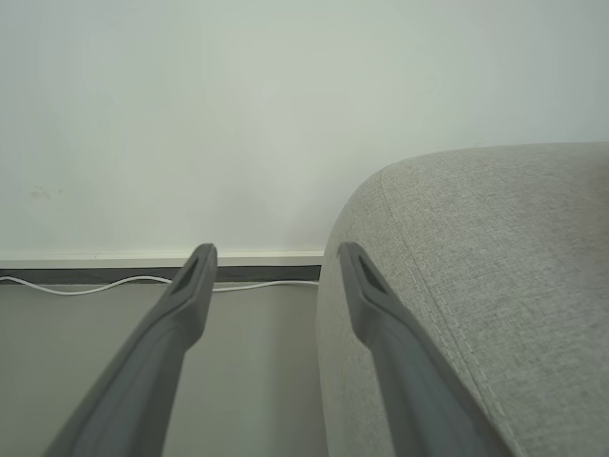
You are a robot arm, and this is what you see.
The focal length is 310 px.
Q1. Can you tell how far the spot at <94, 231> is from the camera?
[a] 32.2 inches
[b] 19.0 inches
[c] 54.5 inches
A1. b

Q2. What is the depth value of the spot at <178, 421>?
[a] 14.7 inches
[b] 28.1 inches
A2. a

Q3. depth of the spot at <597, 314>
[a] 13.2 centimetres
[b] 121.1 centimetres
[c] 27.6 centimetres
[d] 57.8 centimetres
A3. a

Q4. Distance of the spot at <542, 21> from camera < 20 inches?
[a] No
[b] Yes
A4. b

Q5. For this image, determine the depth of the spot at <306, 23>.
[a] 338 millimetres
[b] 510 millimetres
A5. a

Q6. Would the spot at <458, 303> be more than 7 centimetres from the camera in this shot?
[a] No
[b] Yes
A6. b

